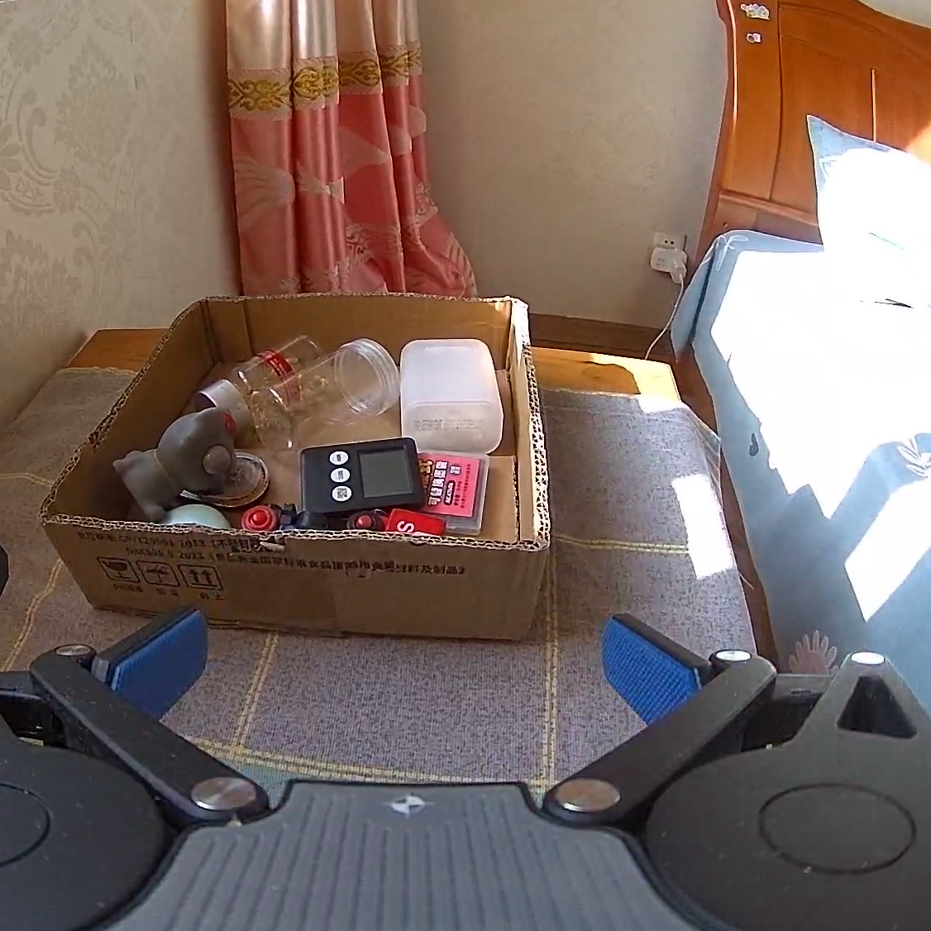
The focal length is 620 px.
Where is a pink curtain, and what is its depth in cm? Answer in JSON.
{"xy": [337, 155], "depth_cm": 86.5}
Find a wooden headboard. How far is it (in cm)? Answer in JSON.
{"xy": [866, 105], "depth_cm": 89.3}
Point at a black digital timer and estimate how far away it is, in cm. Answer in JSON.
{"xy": [362, 477], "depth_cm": 35.4}
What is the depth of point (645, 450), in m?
0.433
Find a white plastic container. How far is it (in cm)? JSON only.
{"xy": [449, 394], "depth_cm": 38.0}
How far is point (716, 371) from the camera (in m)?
1.121
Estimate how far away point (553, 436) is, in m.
0.442
